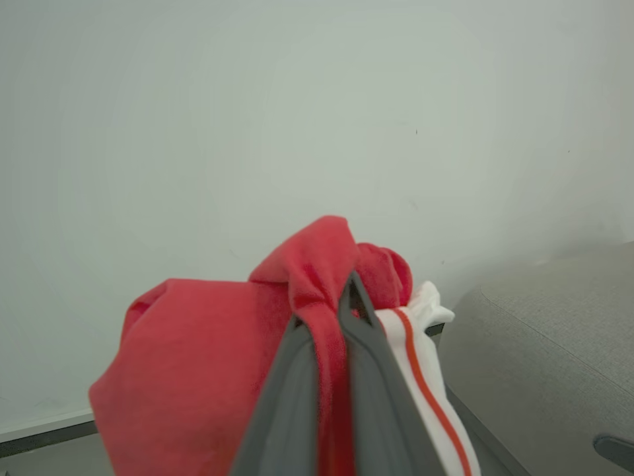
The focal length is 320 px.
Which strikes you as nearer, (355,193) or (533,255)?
(355,193)

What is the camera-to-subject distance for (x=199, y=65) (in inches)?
19.93

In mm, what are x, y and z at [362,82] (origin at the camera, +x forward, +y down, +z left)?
(610, -291, -86)

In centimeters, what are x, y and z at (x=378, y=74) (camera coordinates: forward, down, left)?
(61.5, -30.9, -11.6)

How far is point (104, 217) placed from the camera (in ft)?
1.736

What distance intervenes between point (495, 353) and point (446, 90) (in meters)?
0.534

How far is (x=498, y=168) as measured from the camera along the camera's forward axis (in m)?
0.816

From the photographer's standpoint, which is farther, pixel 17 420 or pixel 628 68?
pixel 628 68

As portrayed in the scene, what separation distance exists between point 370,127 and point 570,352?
51.5 cm

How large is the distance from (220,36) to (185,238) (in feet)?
1.101

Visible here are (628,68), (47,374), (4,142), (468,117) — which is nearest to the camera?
(4,142)

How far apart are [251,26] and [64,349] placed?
64.7 centimetres

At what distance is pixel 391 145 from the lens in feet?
2.237

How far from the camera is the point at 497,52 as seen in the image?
27.18 inches

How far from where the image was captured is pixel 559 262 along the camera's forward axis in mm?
656

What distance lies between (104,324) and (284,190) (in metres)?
0.418

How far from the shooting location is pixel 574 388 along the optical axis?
429 mm

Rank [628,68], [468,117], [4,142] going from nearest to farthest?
[4,142] → [468,117] → [628,68]

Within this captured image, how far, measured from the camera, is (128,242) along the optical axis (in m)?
0.557

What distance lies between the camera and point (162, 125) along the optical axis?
51.6 cm

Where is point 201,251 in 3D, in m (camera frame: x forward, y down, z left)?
(0.610, 0.026, 0.218)

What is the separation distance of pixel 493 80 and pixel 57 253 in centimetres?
92.0

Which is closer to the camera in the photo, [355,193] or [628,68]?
[355,193]
